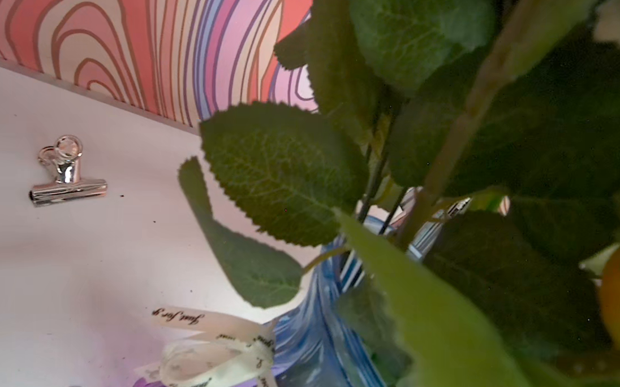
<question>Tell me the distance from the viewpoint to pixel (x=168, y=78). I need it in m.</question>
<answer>Depth: 0.476 m.</answer>
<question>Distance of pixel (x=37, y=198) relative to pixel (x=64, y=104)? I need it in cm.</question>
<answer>Somewhere around 12.8 cm.</answer>
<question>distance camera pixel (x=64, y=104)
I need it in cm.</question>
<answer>Somewhere near 37.8 cm.</answer>
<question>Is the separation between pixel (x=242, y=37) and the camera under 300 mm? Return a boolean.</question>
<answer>false</answer>
